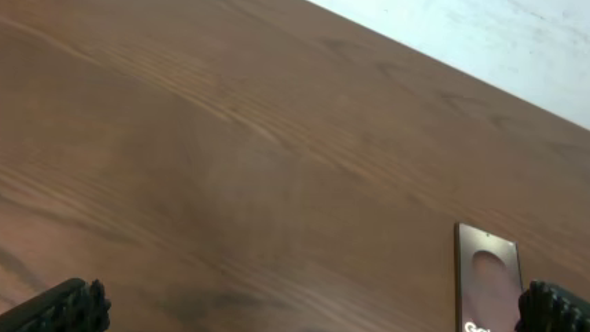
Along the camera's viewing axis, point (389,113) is 62.3 centimeters out.
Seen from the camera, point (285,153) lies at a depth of 51.2 centimeters.
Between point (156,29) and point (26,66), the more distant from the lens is point (156,29).
